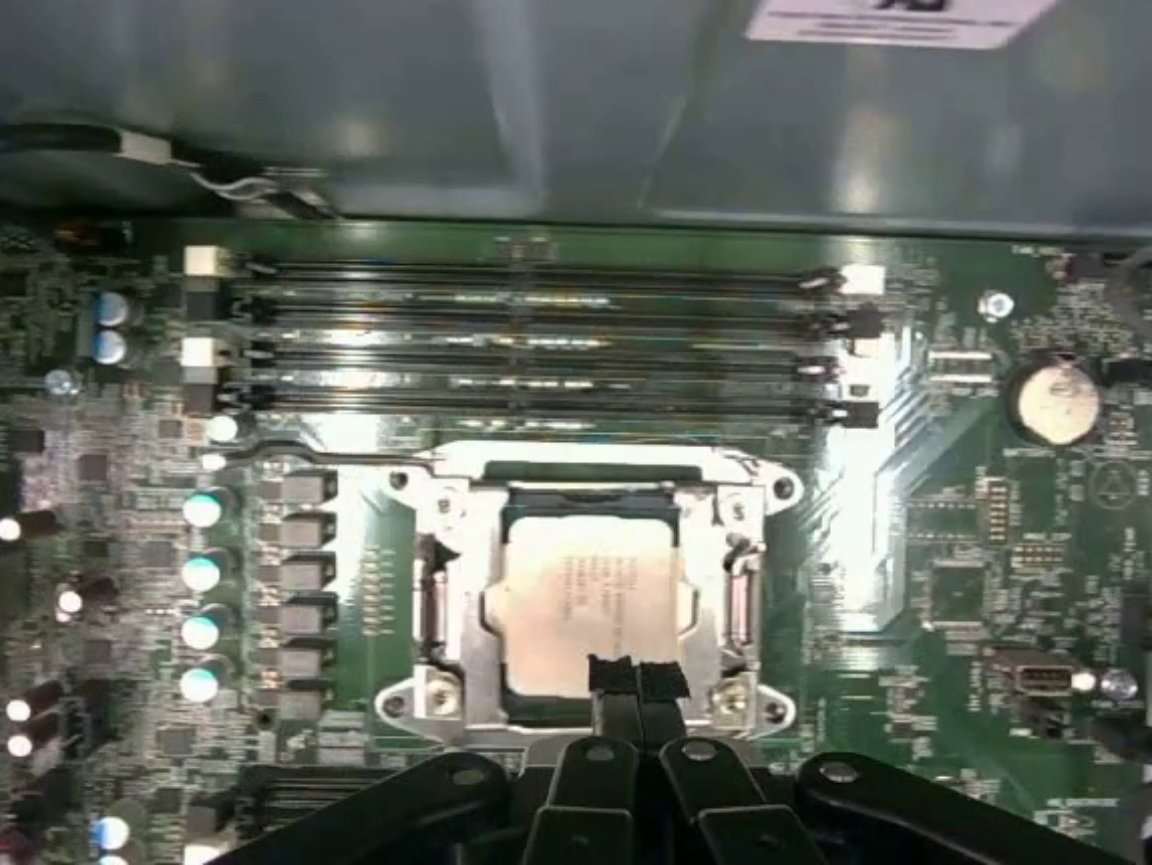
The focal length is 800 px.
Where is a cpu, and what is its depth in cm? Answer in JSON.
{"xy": [584, 602], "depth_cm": 18.9}
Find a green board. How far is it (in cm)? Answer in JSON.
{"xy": [992, 566], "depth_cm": 20.0}
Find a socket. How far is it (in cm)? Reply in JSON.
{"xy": [590, 461], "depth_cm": 19.5}
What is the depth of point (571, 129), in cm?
13.2
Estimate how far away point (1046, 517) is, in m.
0.200
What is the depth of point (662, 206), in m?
0.185
